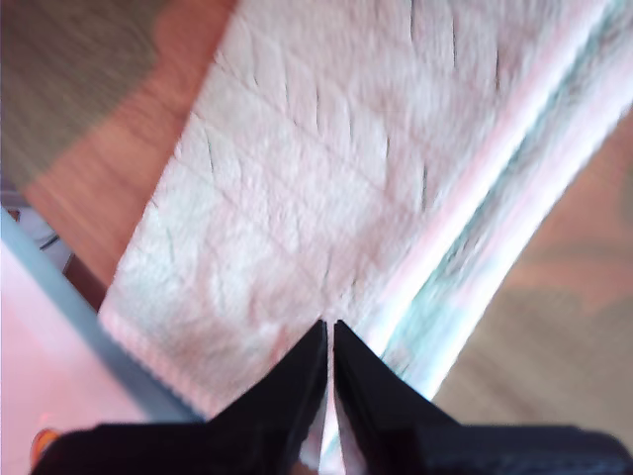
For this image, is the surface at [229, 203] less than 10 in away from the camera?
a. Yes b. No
a

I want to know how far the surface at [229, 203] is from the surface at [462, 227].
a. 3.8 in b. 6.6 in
a

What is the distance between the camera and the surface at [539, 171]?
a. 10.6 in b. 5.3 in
b

